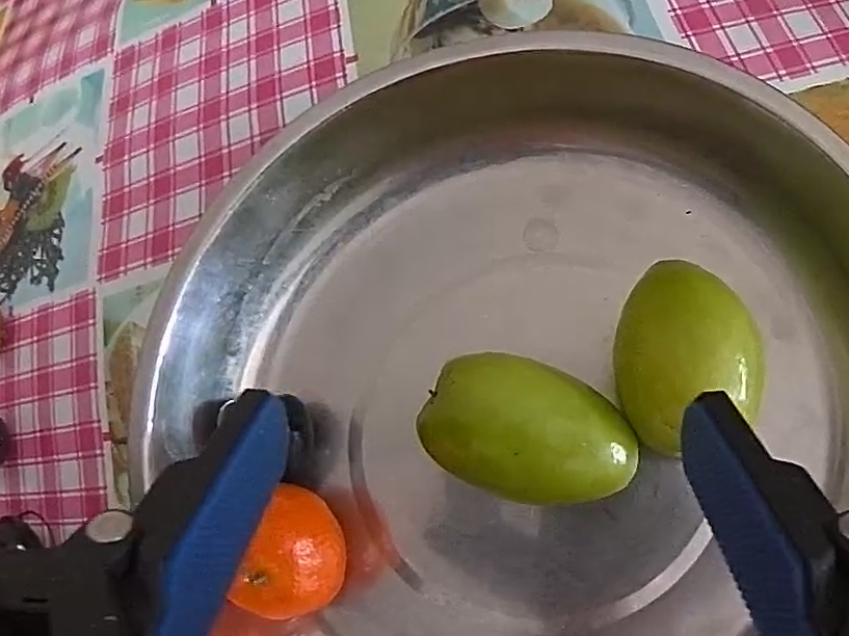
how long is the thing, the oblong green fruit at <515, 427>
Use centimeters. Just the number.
5.4

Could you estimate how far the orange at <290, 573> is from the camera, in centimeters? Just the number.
14.6

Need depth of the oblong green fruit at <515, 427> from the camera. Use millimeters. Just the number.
147

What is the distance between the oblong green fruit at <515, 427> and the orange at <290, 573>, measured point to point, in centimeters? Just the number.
7.3

